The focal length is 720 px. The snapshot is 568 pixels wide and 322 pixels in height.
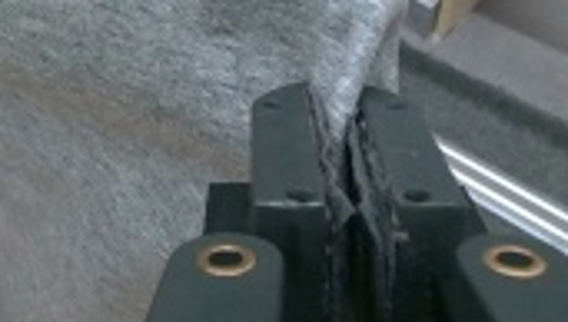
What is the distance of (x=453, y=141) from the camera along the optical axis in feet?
4.380

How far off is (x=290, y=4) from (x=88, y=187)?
7.1cm

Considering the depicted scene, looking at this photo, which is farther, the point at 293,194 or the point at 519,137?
the point at 519,137

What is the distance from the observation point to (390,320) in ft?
0.265

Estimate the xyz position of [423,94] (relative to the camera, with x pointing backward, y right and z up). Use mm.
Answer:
(-1415, 273, 132)

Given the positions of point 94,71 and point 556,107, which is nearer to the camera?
point 94,71

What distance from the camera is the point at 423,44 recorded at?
1.521 metres

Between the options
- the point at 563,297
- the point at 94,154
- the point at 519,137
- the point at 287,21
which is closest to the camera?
the point at 563,297

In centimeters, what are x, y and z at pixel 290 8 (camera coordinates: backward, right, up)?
(-11.6, 0.1, 2.5)

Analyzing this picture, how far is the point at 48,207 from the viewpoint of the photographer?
0.170 m

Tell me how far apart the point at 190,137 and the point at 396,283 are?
61 mm

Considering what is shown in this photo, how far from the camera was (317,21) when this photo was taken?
116 mm

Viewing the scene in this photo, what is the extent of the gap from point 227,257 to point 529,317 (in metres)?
0.028

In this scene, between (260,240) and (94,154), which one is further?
(94,154)

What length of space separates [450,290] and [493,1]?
1676mm

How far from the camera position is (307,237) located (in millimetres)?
79

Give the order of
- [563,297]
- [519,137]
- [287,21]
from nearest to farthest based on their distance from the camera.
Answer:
[563,297] < [287,21] < [519,137]

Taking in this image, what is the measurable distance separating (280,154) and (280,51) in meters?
0.034

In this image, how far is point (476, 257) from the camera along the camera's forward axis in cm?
7.2

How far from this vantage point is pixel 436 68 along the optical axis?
1473 millimetres

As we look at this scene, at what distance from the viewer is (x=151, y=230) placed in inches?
6.06

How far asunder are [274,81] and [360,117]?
1.9cm

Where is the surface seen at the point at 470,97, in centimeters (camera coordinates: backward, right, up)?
(-141.5, 36.4, 12.5)
